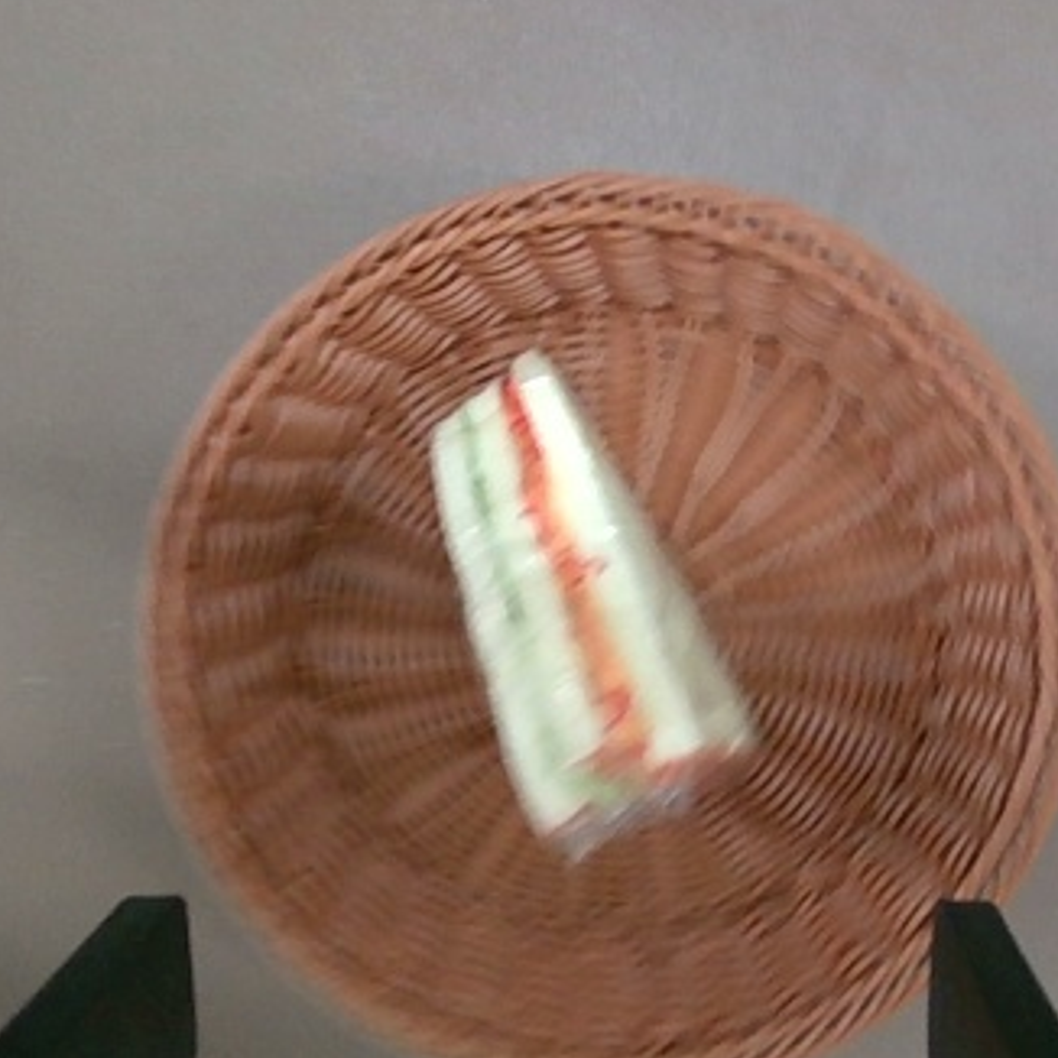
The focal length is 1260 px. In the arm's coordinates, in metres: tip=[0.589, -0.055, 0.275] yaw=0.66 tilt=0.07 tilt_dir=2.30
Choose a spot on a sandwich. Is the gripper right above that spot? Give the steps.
Sandwich: at (576, 615)
Going straight down, the gripper lands at: (618, 655)
Error right in the picture: about -0.011 m
Error up in the picture: about 0.009 m
Picture right, in the arm's axes = (cos(yaw), sin(yaw)) = (cos(0.66), sin(0.66)) = (0.790, 0.613)
Picture up, in the arm's axes = (-sin(yaw), cos(yaw)) = (-0.613, 0.790)
Move = error right * picture right + error up * picture up = -0.011 * (0.790, 0.613) + 0.009 * (-0.613, 0.790) = (-0.014, 0.000) m
New position = tip + move = (0.589, -0.055) + (-0.014, 0.000) = (0.575, -0.055) m
Length of the move = sqrt((-0.014)^2 + 0.000^2) = 0.014 m
Lined up (within 0.02 m)? 0.014 < 0.02, so yes
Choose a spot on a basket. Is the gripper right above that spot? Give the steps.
Basket: at (916, 468)
Going straight down, the gripper lands at: (618, 655)
Error right in the picture: about 0.096 m
Error up in the picture: about 0.042 m
Picture right, in the arm's axes = (cos(yaw), sin(yaw)) = (cos(0.66), sin(0.66)) = (0.790, 0.613)
Picture up, in the arm's axes = (-sin(yaw), cos(yaw)) = (-0.613, 0.790)
Move = error right * picture right + error up * picture up = 0.096 * (0.790, 0.613) + 0.042 * (-0.613, 0.790) = (0.050, 0.092) m
New position = tip + move = (0.589, -0.055) + (0.050, 0.092) = (0.639, 0.037) m
Length of the move = sqrt(0.050^2 + 0.092^2) = 0.105 m
Lined up (within 0.02 m)? 0.105 >= 0.02, so no
